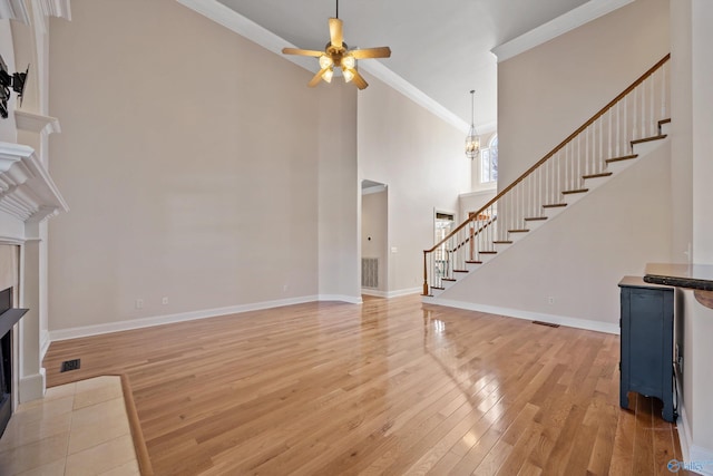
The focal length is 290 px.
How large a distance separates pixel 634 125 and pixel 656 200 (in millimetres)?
1199

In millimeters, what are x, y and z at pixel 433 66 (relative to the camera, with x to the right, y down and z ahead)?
(1691, -3747, 6414)

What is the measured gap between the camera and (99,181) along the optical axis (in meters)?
3.85

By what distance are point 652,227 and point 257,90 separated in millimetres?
6402

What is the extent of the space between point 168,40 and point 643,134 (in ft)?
23.4

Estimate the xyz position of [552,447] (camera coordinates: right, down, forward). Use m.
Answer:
(1.13, 1.21, 1.70)

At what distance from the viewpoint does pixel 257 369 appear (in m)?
2.79

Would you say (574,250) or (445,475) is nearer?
(445,475)

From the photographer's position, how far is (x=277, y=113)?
18.7 feet

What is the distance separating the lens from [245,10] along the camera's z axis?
4875mm

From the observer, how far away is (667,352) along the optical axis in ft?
6.45

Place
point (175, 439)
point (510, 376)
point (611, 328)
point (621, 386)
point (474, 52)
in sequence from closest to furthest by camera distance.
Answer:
point (175, 439) < point (621, 386) < point (510, 376) < point (611, 328) < point (474, 52)

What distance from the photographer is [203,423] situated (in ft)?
6.37

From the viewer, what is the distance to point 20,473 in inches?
59.9

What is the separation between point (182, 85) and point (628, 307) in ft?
19.6

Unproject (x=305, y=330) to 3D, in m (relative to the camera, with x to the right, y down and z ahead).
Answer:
(-0.70, 1.28, 4.08)

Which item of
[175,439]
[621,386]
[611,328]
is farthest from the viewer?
[611,328]

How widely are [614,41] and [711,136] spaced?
4790mm

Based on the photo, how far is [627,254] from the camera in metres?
3.95

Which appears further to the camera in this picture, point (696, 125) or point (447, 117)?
point (447, 117)

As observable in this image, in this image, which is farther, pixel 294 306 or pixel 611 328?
pixel 294 306

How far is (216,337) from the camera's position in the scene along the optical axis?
3.75 metres

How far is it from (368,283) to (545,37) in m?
6.00
